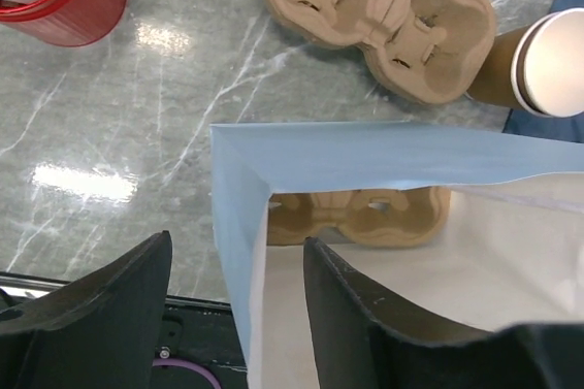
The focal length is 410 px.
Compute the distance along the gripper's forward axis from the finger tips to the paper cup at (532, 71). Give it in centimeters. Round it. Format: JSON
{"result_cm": 22}
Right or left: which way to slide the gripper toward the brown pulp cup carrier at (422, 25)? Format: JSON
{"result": "right"}
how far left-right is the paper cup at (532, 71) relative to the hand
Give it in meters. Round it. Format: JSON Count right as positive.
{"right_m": 0.24}
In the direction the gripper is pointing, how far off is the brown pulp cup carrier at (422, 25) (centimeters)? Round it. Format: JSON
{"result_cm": 30}
